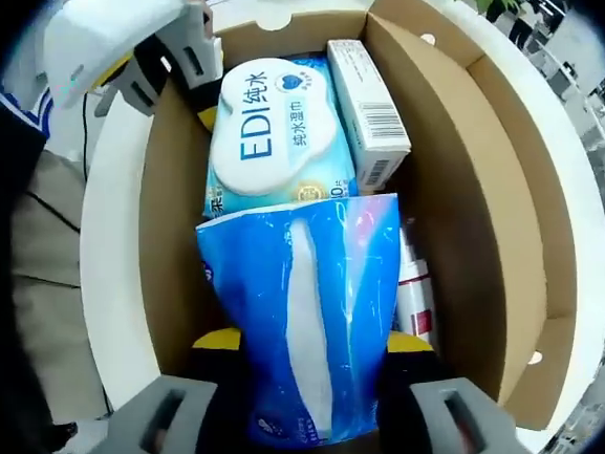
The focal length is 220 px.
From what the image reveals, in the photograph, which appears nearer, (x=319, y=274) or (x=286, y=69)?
(x=319, y=274)

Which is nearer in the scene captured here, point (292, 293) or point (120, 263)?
point (292, 293)

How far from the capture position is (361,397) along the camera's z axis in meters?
0.069

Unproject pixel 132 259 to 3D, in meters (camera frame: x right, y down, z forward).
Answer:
(-0.165, 0.030, 0.166)

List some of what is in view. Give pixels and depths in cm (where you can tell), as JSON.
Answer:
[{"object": "small white carton", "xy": [367, 112], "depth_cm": 11.2}, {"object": "round white table", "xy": [100, 290]}, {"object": "shoe box", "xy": [169, 258], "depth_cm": 9.8}, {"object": "red-and-white bottle", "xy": [414, 290], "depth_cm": 12.2}, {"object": "EDI wet wipes pack", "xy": [279, 133], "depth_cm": 11.5}, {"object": "blue tissue pack", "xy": [305, 322], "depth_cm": 7.5}]

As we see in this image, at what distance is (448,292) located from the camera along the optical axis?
0.105 metres

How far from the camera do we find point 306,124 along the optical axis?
4.56 inches

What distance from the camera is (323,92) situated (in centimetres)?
12.0

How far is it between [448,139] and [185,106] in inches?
6.65

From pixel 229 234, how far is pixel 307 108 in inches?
3.40

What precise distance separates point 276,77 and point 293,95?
0.079 feet

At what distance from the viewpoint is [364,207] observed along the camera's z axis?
80 millimetres

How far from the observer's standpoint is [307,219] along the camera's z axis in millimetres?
78

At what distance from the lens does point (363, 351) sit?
0.240 feet

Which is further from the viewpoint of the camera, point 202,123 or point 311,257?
point 202,123

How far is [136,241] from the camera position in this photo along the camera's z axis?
17.0 centimetres

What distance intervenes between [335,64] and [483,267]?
0.524 ft

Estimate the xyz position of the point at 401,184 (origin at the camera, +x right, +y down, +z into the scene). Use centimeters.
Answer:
(6.8, -3.0, 14.1)
